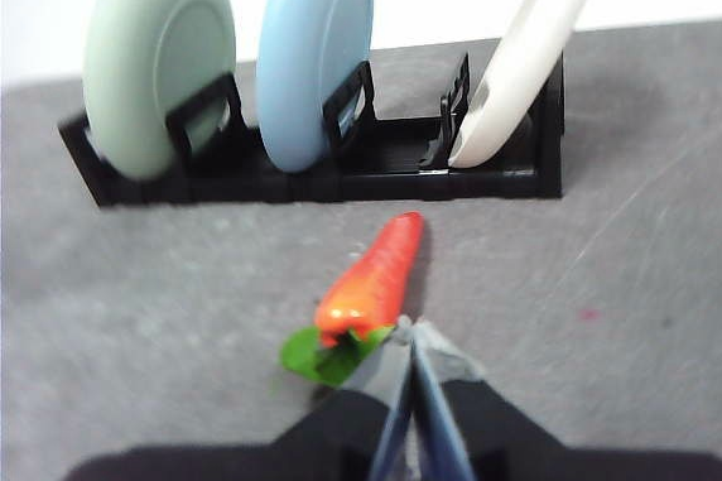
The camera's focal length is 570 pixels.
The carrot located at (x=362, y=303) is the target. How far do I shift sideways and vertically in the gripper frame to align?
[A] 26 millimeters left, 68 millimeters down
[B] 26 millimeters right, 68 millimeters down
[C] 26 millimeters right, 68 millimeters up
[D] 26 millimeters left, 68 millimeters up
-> A
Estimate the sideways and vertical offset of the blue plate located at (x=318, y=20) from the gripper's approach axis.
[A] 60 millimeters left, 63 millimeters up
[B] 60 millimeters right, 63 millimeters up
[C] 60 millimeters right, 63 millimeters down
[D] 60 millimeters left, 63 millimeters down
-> A
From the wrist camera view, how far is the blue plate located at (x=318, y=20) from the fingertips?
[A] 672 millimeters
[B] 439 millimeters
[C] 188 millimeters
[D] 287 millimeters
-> D
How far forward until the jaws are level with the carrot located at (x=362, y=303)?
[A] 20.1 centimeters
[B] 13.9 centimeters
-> B
